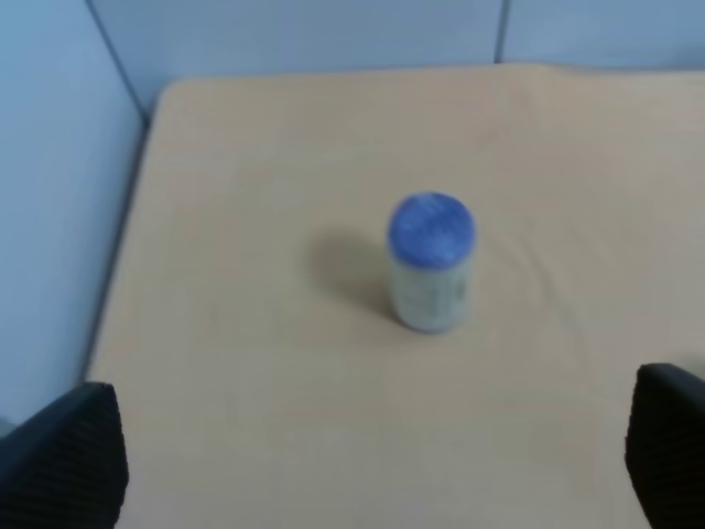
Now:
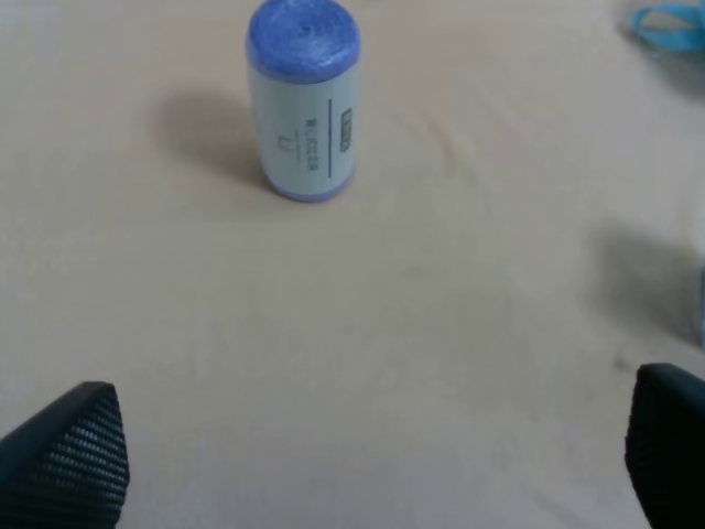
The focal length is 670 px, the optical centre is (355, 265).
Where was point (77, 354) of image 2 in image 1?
[258, 461]
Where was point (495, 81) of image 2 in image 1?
[588, 216]
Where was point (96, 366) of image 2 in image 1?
[272, 472]
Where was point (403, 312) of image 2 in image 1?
[506, 435]
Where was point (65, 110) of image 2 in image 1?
[239, 251]
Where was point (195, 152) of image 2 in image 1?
[338, 287]
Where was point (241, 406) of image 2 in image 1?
[380, 510]
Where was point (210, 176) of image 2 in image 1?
[351, 309]
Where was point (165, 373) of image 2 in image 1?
[322, 480]
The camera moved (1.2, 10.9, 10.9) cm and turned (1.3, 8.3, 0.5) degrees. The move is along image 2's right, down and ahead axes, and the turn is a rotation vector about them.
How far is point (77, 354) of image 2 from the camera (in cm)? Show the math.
In image 1: (258, 461)
Lens distortion: small
Without the rotation = (258, 461) rotated by (-1.3, -8.3, -0.5) degrees = (157, 486)
Shift in y = 486 - 354 = 132 px
Pixels from centre = 486 - 265 = 221 px
Depth = (focal length * move down - pixels from centre * move ahead) / shift = (670 * 10.9 - 221 * 10.9) / 132 = (7303 - 2408.9) / 132 = 4894.1 / 132 = 37.1 cm
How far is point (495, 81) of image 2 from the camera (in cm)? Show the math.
In image 1: (588, 216)
Lens distortion: small
Without the rotation = (588, 216) rotated by (-1.3, -8.3, -0.5) degrees = (483, 231)
Shift in y = 231 - 81 = 150 px
Pixels from centre = 231 - 265 = -34 px
Depth = (focal length * move down - pixels from centre * move ahead) / shift = (670 * 10.9 - (-34) * 10.9) / 150 = (7303 - (-370.6)) / 150 = 7673.6 / 150 = 51.2 cm
